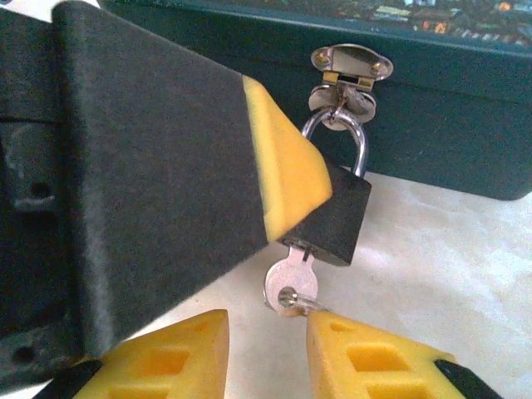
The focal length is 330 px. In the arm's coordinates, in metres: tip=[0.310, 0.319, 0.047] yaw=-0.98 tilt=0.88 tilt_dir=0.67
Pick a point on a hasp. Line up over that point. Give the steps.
Hasp: pixel (349, 66)
Going straight down, the gripper lands at: (277, 332)
Gap right in the picture ≈ 0.027 m
Gap up in the picture ≈ 0.070 m
Picture right, in the arm's axes = (cos(yaw), sin(yaw)) = (cos(-0.98), sin(-0.98)) = (0.557, -0.830)
Picture up, in the arm's axes = (-sin(yaw), cos(yaw)) = (0.830, 0.557)
Move = gap right * picture right + gap up * picture up = 0.027 * (0.557, -0.830) + 0.070 * (0.830, 0.557) = (0.073, 0.017) m
New position = tip + move = (0.310, 0.319) + (0.073, 0.017) = (0.383, 0.336) m
Distance to move = sqrt(0.073^2 + 0.017^2) = 0.075 m
Lined up already (within 0.02 m)? 0.075 >= 0.02, so no
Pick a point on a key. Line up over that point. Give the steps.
Key: pixel (291, 287)
Going straight down, the gripper lands at: (277, 332)
Gap right in the picture ≈ 0.007 m
Gap up in the picture ≈ 0.011 m
Picture right, in the arm's axes = (cos(yaw), sin(yaw)) = (cos(-0.98), sin(-0.98)) = (0.557, -0.830)
Picture up, in the arm's axes = (-sin(yaw), cos(yaw)) = (0.830, 0.557)
Move = gap right * picture right + gap up * picture up = 0.007 * (0.557, -0.830) + 0.011 * (0.830, 0.557) = (0.013, 0.000) m
New position = tip + move = (0.310, 0.319) + (0.013, 0.000) = (0.323, 0.319) m
Distance to move = sqrt(0.013^2 + 0.000^2) = 0.013 m
Lined up already (within 0.02 m)? 0.013 < 0.02, so yes
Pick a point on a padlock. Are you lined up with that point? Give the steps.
Padlock: pixel (337, 220)
Going straight down, the gripper lands at: (277, 332)
Gap right in the picture ≈ 0.021 m
Gap up in the picture ≈ 0.029 m
Picture right, in the arm's axes = (cos(yaw), sin(yaw)) = (cos(-0.98), sin(-0.98)) = (0.557, -0.830)
Picture up, in the arm's axes = (-sin(yaw), cos(yaw)) = (0.830, 0.557)
Move = gap right * picture right + gap up * picture up = 0.021 * (0.557, -0.830) + 0.029 * (0.830, 0.557) = (0.036, -0.001) m
New position = tip + move = (0.310, 0.319) + (0.036, -0.001) = (0.346, 0.318) m
Distance to move = sqrt(0.036^2 + (-0.001)^2) = 0.036 m
Lined up (within 0.02 m)? 0.036 >= 0.02, so no
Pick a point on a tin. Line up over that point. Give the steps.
Tin: pixel (449, 125)
Going straight down, the gripper lands at: (277, 332)
Gap right in the picture ≈ 0.063 m
Gap up in the picture ≈ 0.064 m
Picture right, in the arm's axes = (cos(yaw), sin(yaw)) = (cos(-0.98), sin(-0.98)) = (0.557, -0.830)
Picture up, in the arm's axes = (-sin(yaw), cos(yaw)) = (0.830, 0.557)
Move = gap right * picture right + gap up * picture up = 0.063 * (0.557, -0.830) + 0.064 * (0.830, 0.557) = (0.088, -0.017) m
New position = tip + move = (0.310, 0.319) + (0.088, -0.017) = (0.398, 0.302) m
Distance to move = sqrt(0.088^2 + (-0.017)^2) = 0.090 m
Lined up already (within 0.02 m)? 0.090 >= 0.02, so no
